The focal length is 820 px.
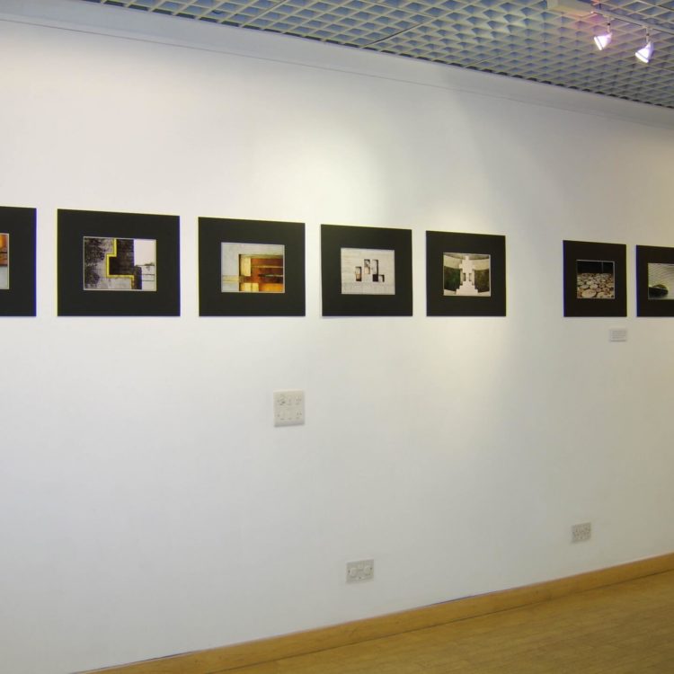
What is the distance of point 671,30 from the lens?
3.78 meters

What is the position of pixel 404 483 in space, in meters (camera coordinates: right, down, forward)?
(0.34, 0.73, 4.14)

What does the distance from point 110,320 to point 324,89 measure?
1499 mm

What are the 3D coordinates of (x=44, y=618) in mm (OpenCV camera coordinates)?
(-1167, 1124, 3285)

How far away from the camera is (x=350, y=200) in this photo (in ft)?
13.1

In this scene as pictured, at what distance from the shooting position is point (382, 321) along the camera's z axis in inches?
161

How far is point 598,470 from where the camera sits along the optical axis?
4863mm

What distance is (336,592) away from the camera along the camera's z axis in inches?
155

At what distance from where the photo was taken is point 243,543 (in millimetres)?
3705

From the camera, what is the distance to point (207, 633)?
11.9 ft

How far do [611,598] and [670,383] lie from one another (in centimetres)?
142

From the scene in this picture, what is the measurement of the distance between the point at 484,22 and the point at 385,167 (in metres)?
0.81

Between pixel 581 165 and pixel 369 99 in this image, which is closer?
pixel 369 99

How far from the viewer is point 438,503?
4250 millimetres

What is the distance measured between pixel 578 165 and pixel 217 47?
2.27 metres

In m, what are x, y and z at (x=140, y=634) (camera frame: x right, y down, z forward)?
(-0.83, 1.25, 3.47)

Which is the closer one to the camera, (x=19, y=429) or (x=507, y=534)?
(x=19, y=429)

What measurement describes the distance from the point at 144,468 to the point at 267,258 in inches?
42.5

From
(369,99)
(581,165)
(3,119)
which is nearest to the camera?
(3,119)

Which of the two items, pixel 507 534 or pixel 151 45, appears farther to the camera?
pixel 507 534

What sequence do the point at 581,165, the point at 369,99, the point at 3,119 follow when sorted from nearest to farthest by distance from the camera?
the point at 3,119, the point at 369,99, the point at 581,165

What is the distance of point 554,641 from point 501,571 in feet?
1.65

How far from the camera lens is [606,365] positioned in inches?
193
